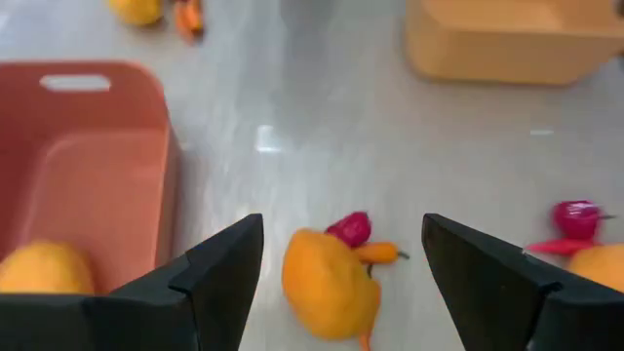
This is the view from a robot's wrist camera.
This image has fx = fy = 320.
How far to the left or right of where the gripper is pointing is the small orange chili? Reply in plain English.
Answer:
For the fingers to line up with the small orange chili, the hand should shift 40 mm to the right.
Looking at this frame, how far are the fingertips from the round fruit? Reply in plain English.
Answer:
Straight-line range from the fingertips to the round fruit: 93 mm.
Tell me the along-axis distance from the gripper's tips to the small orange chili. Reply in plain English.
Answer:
The axial distance from the jaws to the small orange chili is 110 mm.
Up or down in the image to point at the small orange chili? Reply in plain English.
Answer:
To be aimed dead at the small orange chili, I should move in my camera view down.
